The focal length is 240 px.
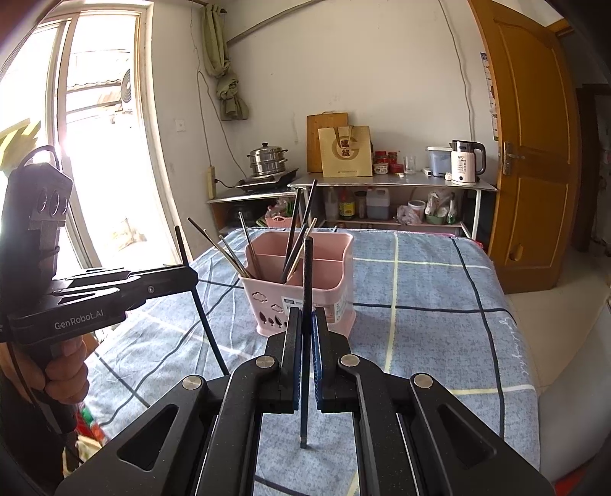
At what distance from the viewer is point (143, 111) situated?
1.016 m

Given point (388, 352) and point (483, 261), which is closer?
point (388, 352)

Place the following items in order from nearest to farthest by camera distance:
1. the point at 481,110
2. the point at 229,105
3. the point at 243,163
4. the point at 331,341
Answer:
the point at 331,341
the point at 481,110
the point at 229,105
the point at 243,163

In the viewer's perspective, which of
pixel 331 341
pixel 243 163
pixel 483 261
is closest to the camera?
pixel 331 341

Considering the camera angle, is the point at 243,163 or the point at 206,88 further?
the point at 243,163

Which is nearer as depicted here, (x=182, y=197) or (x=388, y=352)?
(x=388, y=352)

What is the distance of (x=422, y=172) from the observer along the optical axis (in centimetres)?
137.9

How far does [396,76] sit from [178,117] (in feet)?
4.917

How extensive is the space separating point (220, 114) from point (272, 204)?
0.886 meters

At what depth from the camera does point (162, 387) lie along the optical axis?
26.9 cm

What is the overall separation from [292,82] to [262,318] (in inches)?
69.43

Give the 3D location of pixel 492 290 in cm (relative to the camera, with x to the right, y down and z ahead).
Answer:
(35.8, 6.6, 33.7)

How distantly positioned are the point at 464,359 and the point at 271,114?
1903 mm

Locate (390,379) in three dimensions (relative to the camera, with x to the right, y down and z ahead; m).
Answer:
(0.030, 0.042, 0.069)

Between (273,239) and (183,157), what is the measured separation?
1358mm

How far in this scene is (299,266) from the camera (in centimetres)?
32.4

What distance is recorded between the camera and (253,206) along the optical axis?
1645 millimetres

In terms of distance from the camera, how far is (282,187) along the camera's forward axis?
144.9 cm

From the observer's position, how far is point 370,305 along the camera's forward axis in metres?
0.387

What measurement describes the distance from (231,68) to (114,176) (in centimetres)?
283.8

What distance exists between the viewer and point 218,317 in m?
0.410

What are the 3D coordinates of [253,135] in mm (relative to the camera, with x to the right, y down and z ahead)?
(-410, -991, 1720)

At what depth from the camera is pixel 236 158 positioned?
1773 millimetres
